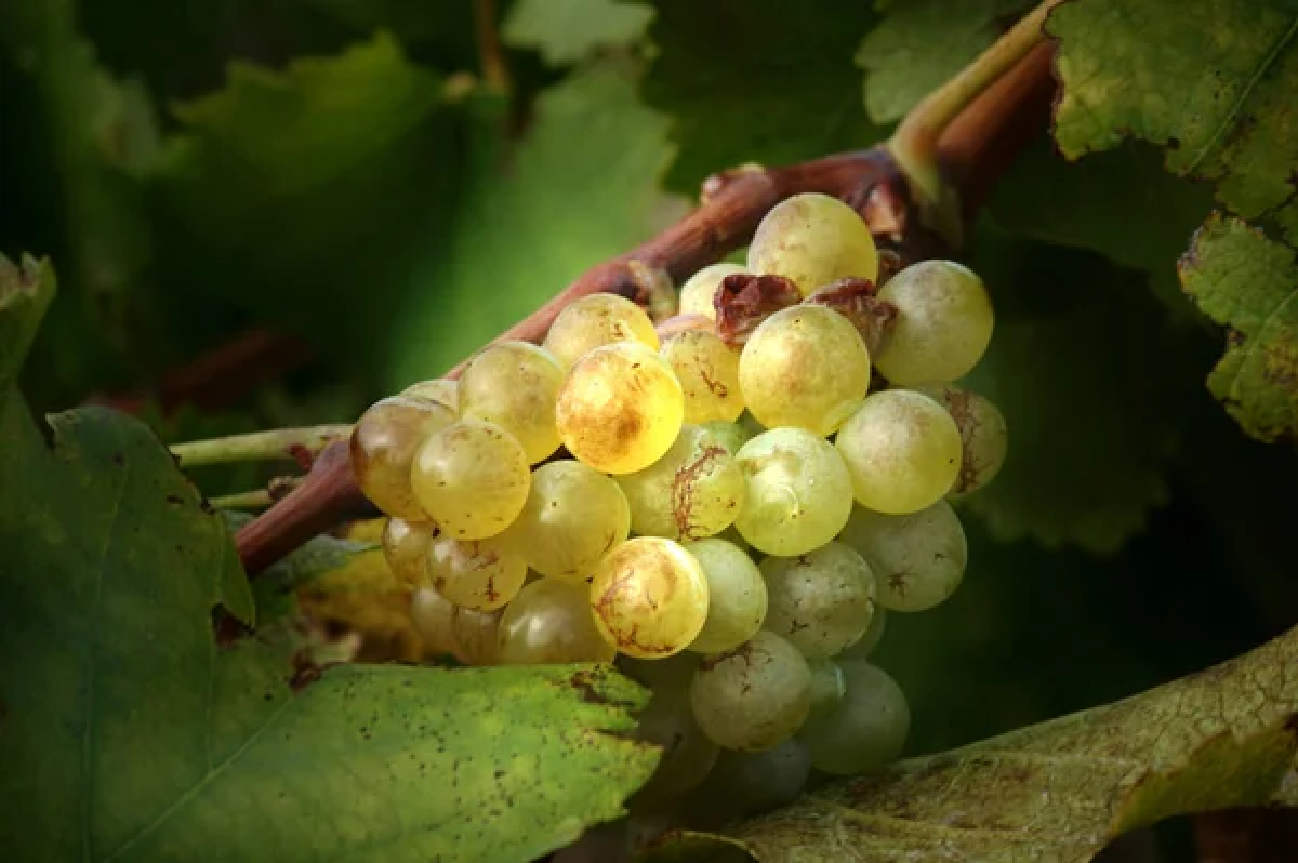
A grasp on the green grape seen at x=901, y=450 requires a jaw opening of about 1.5 centimetres.
Between the vine stem seen at x=704, y=247 and the yellow grape seen at x=619, y=407, the object deeper in the scene is the vine stem.
The span of the vine stem seen at x=704, y=247 from edge to edge is 0.7 centimetres.
The real-world width of the yellow grape seen at x=619, y=407 is close to 1.5 centimetres.
From the yellow grape seen at x=619, y=407 to the green grape seen at x=901, y=450 it is 3.4 centimetres.
